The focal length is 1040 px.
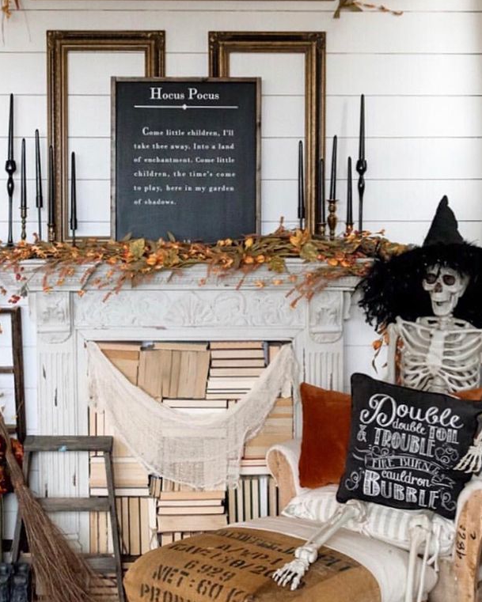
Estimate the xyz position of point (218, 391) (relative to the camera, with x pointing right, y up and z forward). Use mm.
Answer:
(-84, -340, 3906)

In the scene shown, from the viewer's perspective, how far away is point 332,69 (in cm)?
397

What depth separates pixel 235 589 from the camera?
276 centimetres

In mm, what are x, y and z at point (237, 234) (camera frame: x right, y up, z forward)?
(-12, 250, 3910)

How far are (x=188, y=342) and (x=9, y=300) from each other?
0.69 metres

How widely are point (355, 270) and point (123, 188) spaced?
915mm

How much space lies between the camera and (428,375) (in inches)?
138

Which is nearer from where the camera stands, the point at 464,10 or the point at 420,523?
the point at 420,523

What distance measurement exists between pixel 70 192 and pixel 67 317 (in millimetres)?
480

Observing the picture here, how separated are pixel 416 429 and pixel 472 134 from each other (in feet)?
4.50

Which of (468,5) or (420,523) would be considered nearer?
(420,523)

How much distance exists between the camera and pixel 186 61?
393cm

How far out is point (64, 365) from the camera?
386 centimetres

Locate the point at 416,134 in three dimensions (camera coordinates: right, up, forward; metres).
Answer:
(0.67, 0.64, 4.01)

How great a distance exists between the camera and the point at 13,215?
3916mm

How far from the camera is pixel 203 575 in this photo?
284 centimetres

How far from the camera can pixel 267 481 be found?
3953 millimetres

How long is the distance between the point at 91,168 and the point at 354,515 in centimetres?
165

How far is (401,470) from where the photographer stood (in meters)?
3.20

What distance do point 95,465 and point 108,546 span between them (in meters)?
0.31
